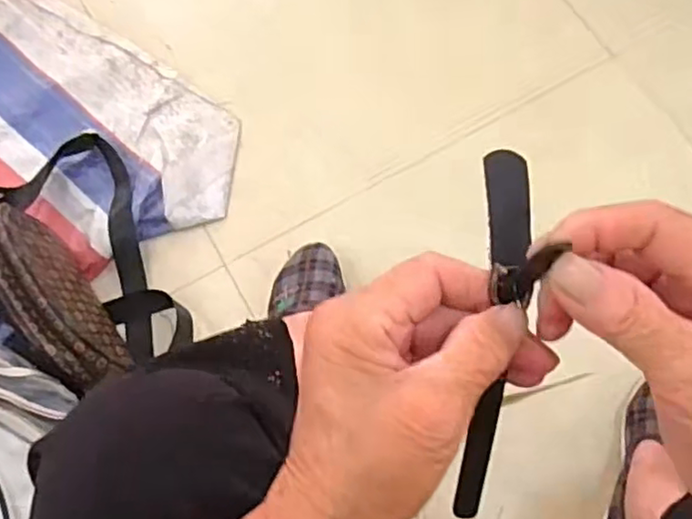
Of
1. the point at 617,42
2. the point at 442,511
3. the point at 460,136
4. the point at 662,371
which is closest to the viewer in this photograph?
the point at 662,371

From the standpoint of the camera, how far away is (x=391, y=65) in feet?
2.993

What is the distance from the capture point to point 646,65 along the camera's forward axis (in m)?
0.916

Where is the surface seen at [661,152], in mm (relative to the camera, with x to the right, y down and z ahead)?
(409, -139, 825)

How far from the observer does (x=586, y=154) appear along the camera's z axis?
0.795 metres

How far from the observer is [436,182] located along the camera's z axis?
2.679 ft

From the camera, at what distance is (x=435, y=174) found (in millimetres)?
823

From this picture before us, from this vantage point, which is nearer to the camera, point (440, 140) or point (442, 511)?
point (442, 511)

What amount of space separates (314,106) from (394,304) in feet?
2.360

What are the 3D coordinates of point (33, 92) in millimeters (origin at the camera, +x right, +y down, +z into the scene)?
(-433, -231, 908)

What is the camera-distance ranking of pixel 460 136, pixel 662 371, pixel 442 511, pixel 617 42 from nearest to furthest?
pixel 662 371
pixel 442 511
pixel 460 136
pixel 617 42

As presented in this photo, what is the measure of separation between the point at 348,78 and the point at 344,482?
776 millimetres

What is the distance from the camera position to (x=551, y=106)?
2.683 feet

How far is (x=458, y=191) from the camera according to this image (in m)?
0.800

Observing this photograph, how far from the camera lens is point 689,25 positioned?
92.6 cm

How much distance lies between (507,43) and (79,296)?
65.7 centimetres

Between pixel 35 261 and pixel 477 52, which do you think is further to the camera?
pixel 477 52

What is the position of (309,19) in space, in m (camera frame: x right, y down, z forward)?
(-0.053, -0.346, 0.937)

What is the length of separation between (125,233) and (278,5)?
15.88 inches

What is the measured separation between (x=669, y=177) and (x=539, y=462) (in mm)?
389

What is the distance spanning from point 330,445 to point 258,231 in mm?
643

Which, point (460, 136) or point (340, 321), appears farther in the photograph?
point (460, 136)

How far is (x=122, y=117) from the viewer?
89.9 centimetres
